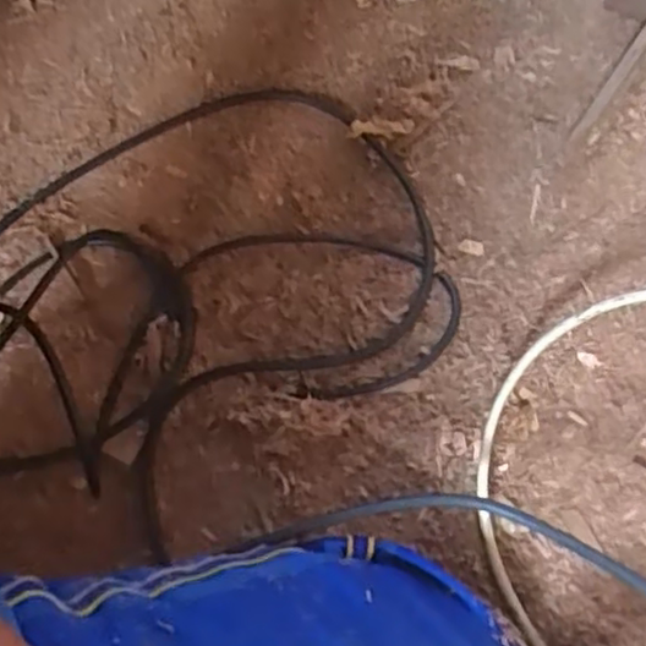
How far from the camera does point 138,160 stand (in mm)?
753

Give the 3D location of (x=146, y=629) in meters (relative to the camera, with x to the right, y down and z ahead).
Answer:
(-0.094, 0.166, 0.483)

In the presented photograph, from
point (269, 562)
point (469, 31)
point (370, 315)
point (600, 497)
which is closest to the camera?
point (269, 562)

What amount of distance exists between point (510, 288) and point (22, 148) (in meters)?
0.453

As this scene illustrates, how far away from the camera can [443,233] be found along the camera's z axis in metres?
0.686

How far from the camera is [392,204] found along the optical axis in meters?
0.716

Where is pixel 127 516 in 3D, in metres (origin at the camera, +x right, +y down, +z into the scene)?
(-0.153, 0.152, 0.693)

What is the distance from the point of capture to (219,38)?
0.779 m

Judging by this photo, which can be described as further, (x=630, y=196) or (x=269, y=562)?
(x=630, y=196)

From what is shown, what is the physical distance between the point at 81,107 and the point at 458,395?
434mm

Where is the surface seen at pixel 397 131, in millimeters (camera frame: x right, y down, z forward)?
(67, -174, 712)

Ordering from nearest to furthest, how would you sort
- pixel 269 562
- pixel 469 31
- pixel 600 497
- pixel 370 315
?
pixel 269 562, pixel 600 497, pixel 370 315, pixel 469 31

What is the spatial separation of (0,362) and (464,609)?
16.80 inches

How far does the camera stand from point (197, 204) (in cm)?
74.6

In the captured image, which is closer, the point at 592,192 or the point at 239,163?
the point at 592,192

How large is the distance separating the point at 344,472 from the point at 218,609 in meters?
0.189

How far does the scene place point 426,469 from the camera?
0.649 m

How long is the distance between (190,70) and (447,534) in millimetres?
488

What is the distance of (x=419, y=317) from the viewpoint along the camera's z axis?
67.1cm

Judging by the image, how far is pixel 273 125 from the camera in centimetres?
74.6

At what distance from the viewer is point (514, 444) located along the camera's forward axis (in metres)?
0.633

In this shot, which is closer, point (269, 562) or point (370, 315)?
point (269, 562)

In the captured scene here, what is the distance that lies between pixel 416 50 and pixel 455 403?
34.5cm
